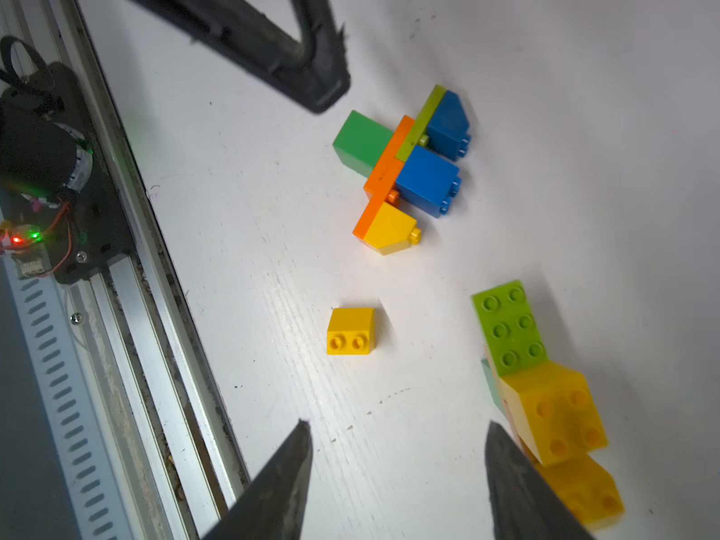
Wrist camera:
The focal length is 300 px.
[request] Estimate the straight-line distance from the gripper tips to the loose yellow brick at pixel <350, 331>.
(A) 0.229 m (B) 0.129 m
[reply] (B) 0.129 m
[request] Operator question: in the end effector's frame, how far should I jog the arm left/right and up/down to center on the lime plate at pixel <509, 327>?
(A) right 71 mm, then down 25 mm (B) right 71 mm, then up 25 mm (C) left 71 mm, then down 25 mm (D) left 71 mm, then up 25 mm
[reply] (A) right 71 mm, then down 25 mm
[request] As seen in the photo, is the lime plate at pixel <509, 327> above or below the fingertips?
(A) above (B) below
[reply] (A) above
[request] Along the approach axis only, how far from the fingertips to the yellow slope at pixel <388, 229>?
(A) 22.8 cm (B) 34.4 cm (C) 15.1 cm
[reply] (C) 15.1 cm
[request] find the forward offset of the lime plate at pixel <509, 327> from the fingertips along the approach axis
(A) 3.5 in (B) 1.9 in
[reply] (A) 3.5 in
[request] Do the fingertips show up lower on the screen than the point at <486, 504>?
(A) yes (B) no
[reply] (B) no
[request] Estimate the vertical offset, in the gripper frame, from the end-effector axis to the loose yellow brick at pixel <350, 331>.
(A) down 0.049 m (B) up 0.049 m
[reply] (A) down 0.049 m
